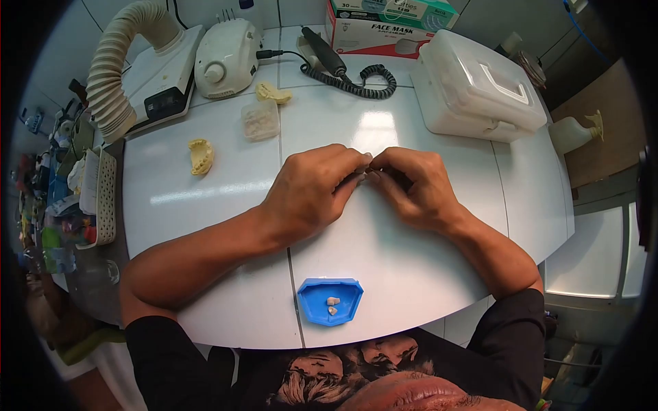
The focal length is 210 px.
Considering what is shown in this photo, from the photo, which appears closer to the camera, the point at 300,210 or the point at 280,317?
the point at 300,210

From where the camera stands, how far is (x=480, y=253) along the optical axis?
23.5 centimetres

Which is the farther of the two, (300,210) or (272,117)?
(272,117)

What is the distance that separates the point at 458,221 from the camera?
0.229 m

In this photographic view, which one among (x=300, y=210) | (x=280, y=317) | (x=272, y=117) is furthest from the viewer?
(x=272, y=117)

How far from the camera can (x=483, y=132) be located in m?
0.282

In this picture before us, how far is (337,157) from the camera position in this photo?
204 millimetres

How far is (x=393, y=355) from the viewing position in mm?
277

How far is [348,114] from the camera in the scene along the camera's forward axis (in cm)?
30.4

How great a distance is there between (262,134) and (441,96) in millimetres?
264

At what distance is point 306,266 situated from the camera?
0.873 ft

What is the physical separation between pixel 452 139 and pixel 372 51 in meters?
0.221

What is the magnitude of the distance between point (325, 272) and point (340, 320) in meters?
0.069

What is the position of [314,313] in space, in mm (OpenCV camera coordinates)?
(-23, 152, 251)

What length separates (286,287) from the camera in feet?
0.851

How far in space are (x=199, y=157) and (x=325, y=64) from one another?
235 millimetres

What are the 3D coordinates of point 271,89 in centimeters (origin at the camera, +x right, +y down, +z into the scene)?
(-9.4, -17.1, 28.9)

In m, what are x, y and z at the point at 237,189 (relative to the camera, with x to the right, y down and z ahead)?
(-0.129, -0.013, 0.269)

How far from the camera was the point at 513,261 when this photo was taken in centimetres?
22.1

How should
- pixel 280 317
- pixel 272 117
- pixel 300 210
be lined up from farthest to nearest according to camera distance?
pixel 272 117
pixel 280 317
pixel 300 210

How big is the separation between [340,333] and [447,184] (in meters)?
0.246

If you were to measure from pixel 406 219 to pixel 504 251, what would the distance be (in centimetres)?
17.7
